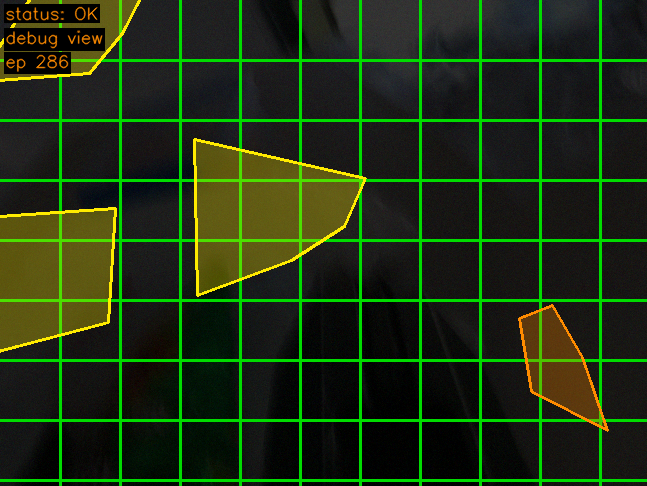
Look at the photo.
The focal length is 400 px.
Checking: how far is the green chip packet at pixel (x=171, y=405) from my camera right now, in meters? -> 0.151 metres
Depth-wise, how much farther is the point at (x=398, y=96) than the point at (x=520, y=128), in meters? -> 0.095 metres
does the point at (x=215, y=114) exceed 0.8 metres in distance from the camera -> no
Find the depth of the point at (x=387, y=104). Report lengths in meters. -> 0.376 metres
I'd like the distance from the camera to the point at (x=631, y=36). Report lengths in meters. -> 0.265 metres
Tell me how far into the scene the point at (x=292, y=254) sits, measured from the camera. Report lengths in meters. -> 0.110 metres
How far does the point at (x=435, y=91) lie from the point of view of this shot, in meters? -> 0.347 metres
